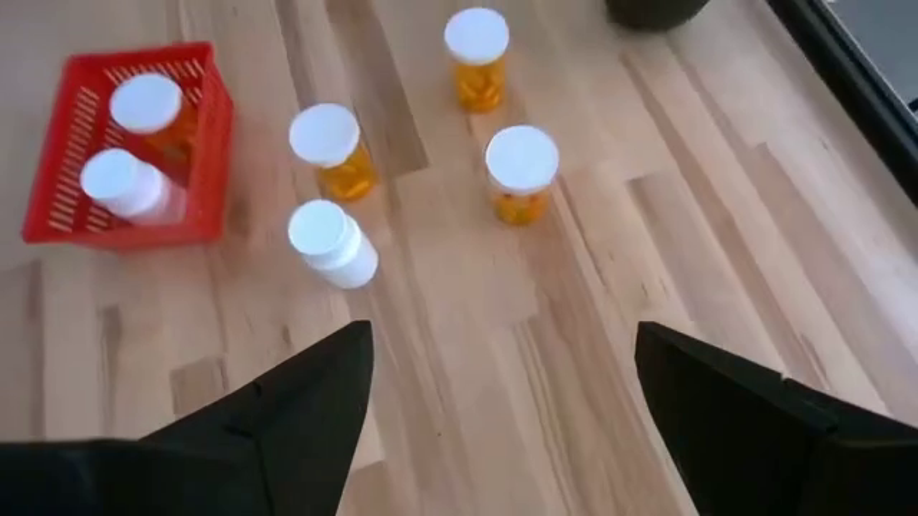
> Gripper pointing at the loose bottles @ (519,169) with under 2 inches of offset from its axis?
Yes.
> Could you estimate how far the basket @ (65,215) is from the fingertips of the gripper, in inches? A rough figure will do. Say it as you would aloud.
Fourteen inches.
